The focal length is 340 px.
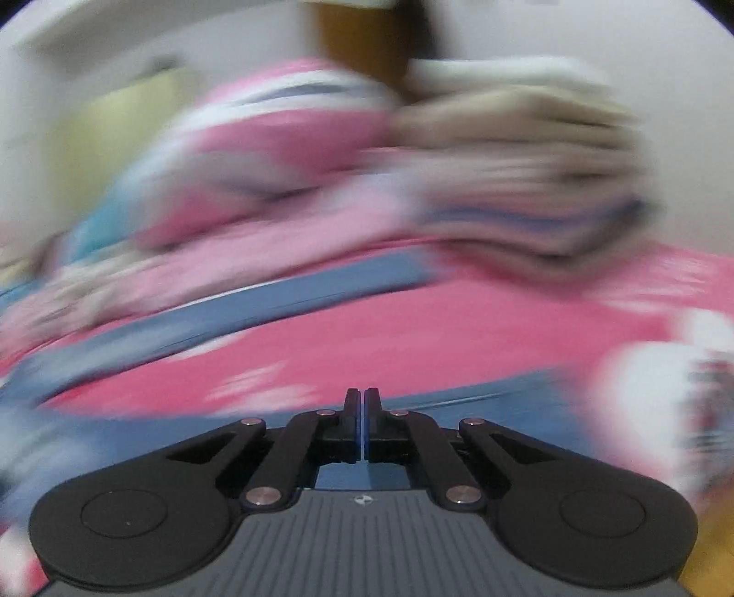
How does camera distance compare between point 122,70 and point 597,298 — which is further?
point 122,70

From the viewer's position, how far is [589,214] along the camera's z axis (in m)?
0.269

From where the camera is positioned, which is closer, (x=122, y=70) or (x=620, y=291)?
(x=620, y=291)

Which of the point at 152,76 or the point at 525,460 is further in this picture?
the point at 152,76

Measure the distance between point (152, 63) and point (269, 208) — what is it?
1.938m

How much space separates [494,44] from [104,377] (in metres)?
1.882

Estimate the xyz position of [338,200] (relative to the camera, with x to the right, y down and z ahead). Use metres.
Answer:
(-0.050, -0.223, 0.646)

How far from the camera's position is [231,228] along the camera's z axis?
68.2 cm

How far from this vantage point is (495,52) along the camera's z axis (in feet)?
3.977

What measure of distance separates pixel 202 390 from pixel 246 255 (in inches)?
13.13

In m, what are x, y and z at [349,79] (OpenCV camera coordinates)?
(-0.032, -0.499, 0.607)

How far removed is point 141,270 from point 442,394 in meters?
0.698

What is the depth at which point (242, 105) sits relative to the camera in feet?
1.890

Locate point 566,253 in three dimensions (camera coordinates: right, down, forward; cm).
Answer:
(19.6, -6.0, 28.9)

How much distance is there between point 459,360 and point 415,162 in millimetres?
284

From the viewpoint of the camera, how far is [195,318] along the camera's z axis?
458 mm

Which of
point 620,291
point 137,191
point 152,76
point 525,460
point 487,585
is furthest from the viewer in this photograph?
point 152,76

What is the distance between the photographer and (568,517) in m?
0.046

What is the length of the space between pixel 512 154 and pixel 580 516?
0.285 metres

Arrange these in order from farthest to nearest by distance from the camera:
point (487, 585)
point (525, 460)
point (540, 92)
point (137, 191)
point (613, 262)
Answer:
point (137, 191), point (613, 262), point (540, 92), point (525, 460), point (487, 585)

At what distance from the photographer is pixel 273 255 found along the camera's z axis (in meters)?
0.557

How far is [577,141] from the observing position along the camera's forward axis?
23.7 centimetres

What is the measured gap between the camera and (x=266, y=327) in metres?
0.384
